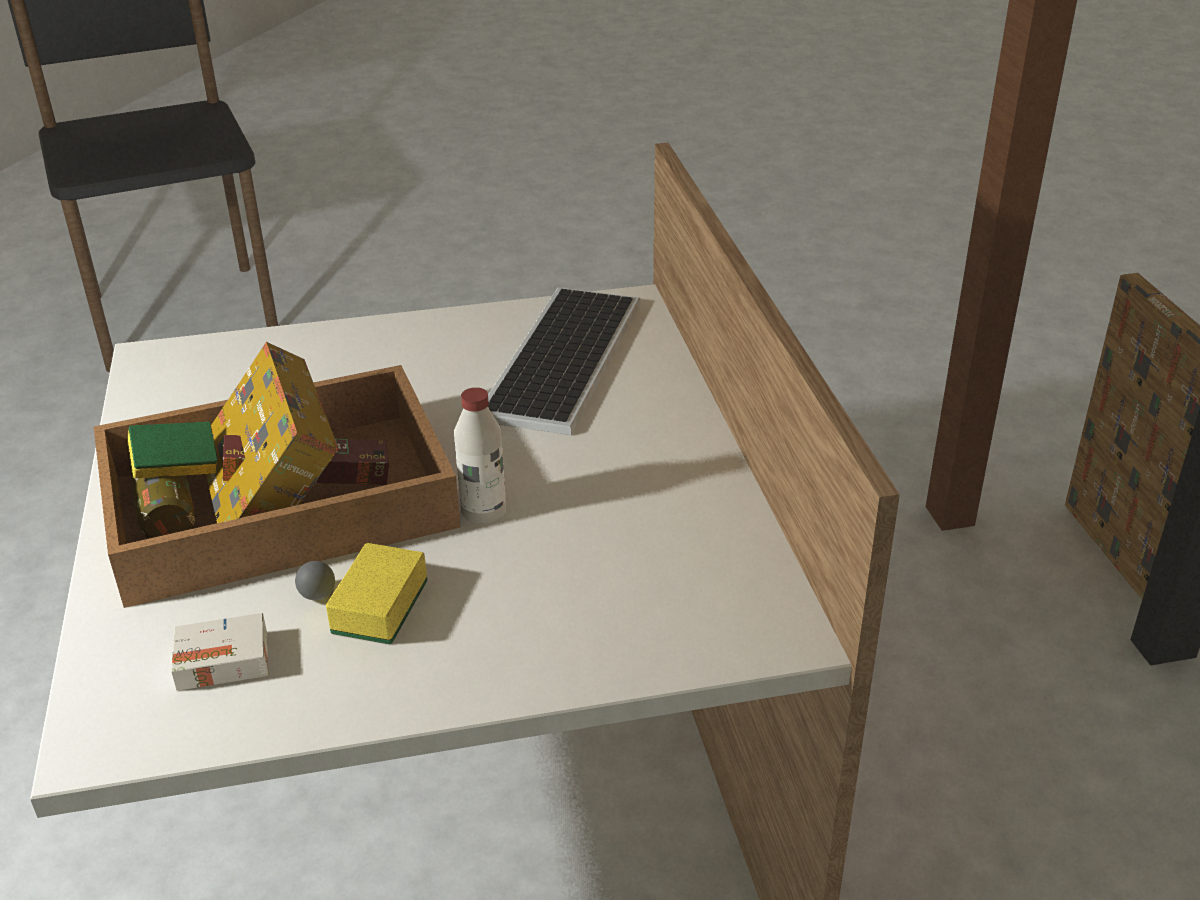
> Assess if the keyboard at x=561, y=360 is at a larger distance from the camera than the ball at x=315, y=580. Answer yes or no.
yes
> From this vantage point, how far off is the sponge at x=172, y=449? Give it in metres. A rough figure will do.
1.5
> Would you say pixel x=121, y=527 or pixel x=612, y=315 is farther from the camera?
pixel x=612, y=315
> Depth of pixel x=1073, y=428 from the viewer? Give it in metres. A rough figure will do.
2.8
